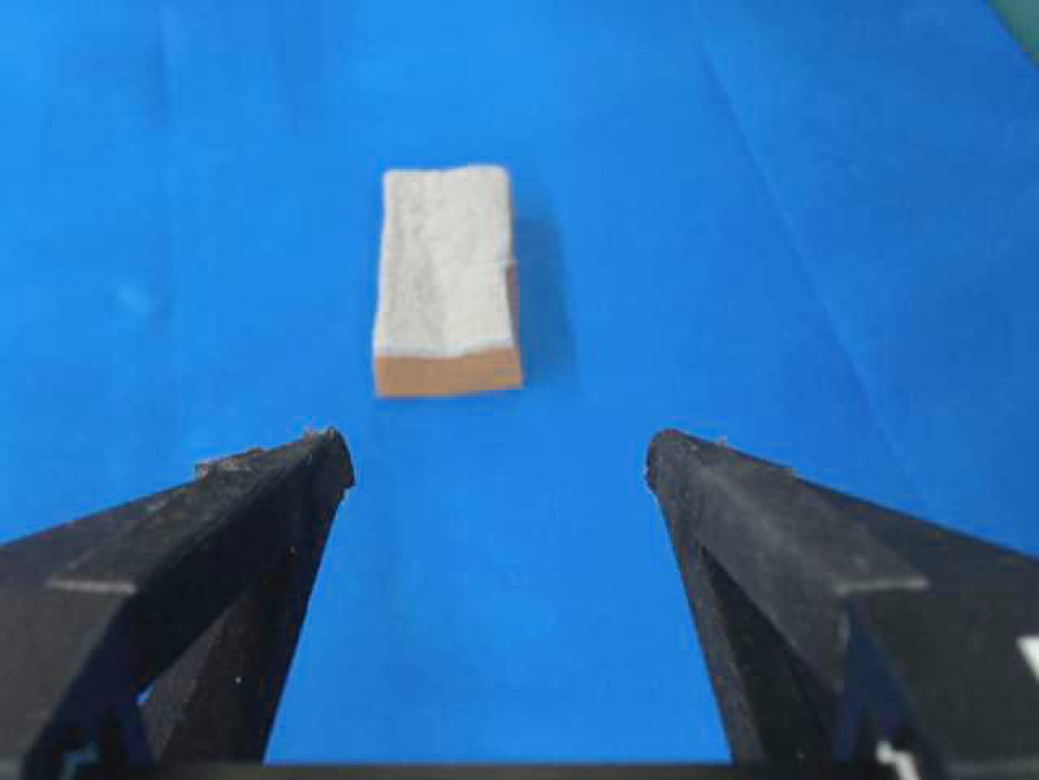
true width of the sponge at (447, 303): 55 mm
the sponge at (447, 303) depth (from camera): 425 mm
